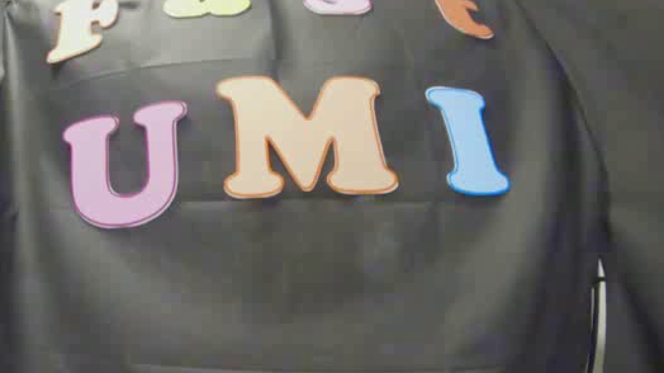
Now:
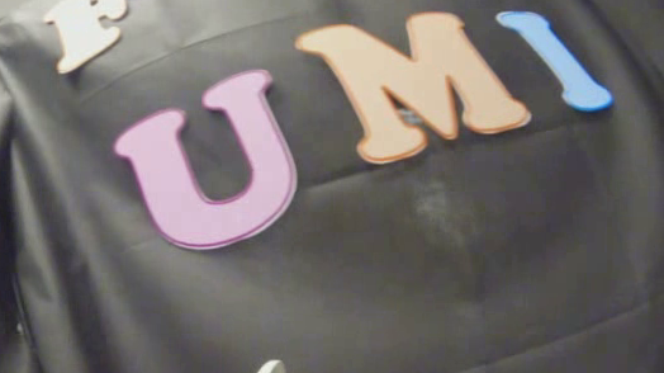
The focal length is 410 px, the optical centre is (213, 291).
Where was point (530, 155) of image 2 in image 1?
[384, 219]
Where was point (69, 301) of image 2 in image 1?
out of view
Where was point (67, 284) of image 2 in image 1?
out of view
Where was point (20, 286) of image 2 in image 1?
out of view
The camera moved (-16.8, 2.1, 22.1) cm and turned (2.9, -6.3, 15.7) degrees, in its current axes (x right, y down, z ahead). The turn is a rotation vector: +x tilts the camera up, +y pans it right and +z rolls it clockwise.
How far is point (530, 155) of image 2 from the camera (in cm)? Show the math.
Same point in image 1: (384, 219)
Lens distortion: too large to triangulate
Depth by eye ≈ 45.4 cm
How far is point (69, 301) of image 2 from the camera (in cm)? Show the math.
Same point in image 1: out of view, so can't triangulate
Depth by eye ≈ 64.5 cm
